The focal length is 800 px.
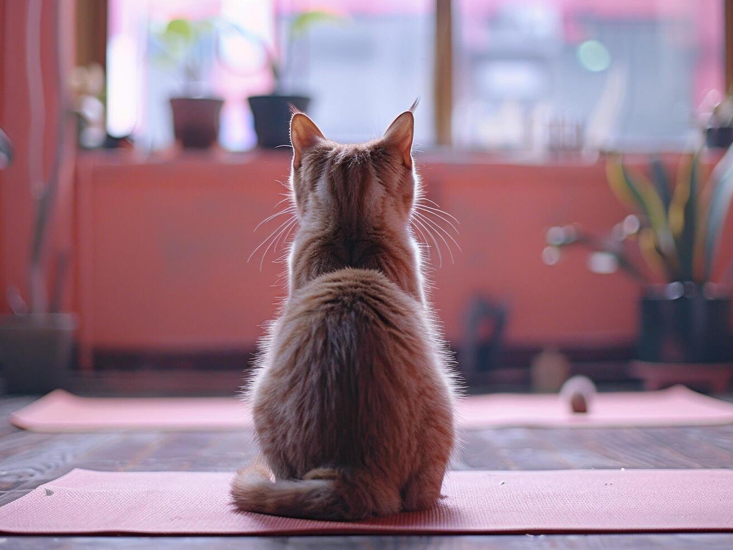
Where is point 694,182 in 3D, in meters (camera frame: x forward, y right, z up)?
(2.82, 1.15, 0.33)

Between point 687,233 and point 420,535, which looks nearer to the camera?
point 420,535

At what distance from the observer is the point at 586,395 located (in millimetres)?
2334

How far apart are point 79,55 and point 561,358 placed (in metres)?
2.38

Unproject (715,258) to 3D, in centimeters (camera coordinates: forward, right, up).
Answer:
(328, 143, 7)

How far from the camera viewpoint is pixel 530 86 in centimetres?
354

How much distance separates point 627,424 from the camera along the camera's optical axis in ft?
6.78

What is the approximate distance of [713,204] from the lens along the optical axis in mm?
2830

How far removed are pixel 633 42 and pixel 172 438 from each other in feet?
9.06

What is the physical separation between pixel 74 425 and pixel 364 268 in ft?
3.89

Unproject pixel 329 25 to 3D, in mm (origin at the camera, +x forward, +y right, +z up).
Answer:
(3515, -164, 1103)

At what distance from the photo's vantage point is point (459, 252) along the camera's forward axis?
128 inches

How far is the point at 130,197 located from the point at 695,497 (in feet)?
8.31

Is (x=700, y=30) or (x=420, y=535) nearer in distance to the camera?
(x=420, y=535)

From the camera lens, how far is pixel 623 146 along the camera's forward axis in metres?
3.54

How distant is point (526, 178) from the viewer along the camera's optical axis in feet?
10.7

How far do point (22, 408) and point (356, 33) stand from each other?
2.12 meters

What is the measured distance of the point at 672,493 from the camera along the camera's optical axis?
1.28 metres

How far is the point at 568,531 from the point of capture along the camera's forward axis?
1.06 m

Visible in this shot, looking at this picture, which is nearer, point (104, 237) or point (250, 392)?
point (250, 392)

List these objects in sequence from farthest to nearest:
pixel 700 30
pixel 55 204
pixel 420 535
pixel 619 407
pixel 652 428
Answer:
pixel 700 30, pixel 55 204, pixel 619 407, pixel 652 428, pixel 420 535

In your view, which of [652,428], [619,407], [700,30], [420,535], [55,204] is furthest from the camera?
[700,30]

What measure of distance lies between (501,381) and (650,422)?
106cm
